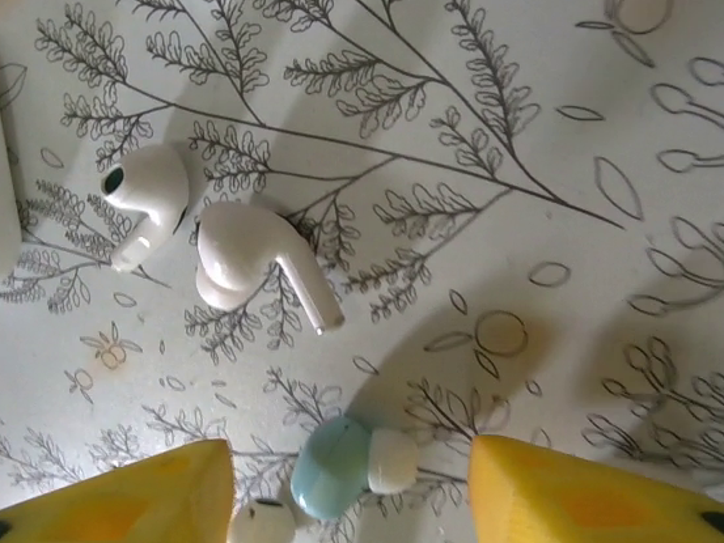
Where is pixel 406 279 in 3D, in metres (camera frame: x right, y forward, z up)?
(0.008, 0.096, -0.001)

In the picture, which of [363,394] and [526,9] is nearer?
[526,9]

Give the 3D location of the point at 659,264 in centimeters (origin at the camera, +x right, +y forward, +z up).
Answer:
(4.7, 8.2, 0.1)

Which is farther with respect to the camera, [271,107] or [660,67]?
[271,107]

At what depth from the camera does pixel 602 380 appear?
0.295 ft

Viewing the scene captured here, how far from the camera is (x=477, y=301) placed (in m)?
0.093

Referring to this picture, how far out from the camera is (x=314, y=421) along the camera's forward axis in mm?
113

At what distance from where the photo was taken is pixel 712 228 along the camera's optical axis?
3.08 inches

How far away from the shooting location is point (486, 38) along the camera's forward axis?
0.081 metres

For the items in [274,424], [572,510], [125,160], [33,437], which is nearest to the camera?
[572,510]

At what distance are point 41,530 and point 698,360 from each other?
0.098m

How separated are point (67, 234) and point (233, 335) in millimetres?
50

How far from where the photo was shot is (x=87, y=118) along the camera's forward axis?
110 mm

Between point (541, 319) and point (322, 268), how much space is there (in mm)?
42

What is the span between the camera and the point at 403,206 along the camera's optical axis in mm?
93

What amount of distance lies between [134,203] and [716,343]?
0.341ft

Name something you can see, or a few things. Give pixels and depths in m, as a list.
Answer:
- white earbud (266, 537): 0.127 m
- loose teal earbud (331, 467): 0.100 m

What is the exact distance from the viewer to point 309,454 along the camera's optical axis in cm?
10.3
